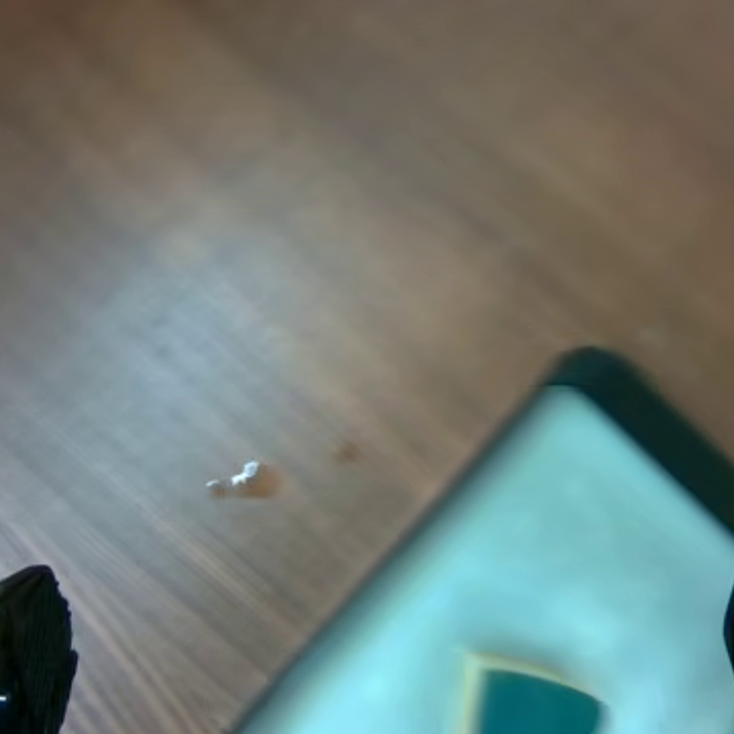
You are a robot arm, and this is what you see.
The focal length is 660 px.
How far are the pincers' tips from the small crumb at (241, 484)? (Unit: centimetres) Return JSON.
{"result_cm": 21.0}

